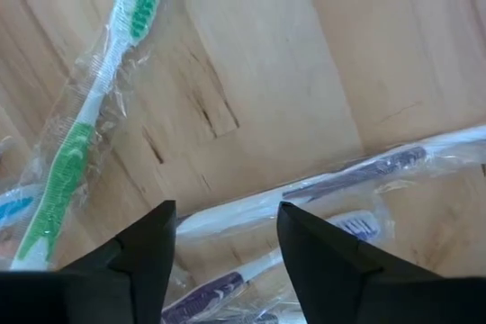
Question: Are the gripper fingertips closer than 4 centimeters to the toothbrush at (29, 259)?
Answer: No.

